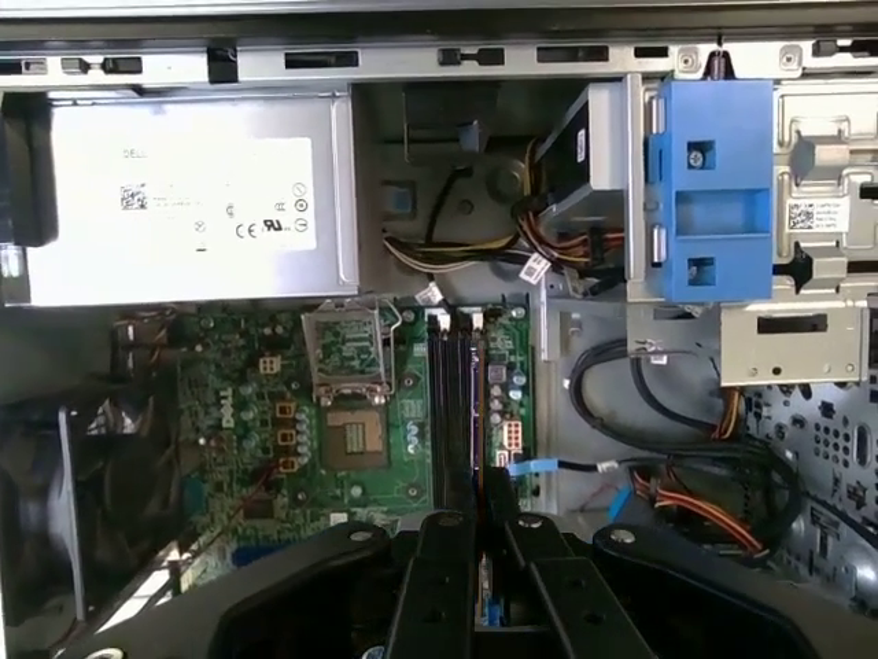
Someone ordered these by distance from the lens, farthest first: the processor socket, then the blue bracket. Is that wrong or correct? correct
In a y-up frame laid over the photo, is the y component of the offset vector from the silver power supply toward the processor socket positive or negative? negative
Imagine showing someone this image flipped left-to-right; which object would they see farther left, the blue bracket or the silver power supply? the blue bracket
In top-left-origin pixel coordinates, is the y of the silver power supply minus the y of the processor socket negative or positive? negative
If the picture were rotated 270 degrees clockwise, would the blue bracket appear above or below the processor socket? above
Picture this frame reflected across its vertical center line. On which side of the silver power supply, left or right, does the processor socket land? left
